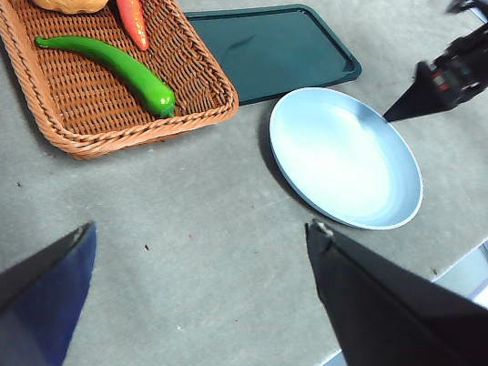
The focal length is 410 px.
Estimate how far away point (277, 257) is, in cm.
40.3
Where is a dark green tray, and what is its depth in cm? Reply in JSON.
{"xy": [276, 50], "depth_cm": 59.5}
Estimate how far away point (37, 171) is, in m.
0.372
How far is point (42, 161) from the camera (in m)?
0.379
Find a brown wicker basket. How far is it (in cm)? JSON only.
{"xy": [86, 113], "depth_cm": 41.1}
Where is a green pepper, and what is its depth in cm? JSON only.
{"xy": [153, 93], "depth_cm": 41.3}
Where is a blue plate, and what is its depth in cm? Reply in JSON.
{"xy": [343, 158], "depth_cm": 51.2}
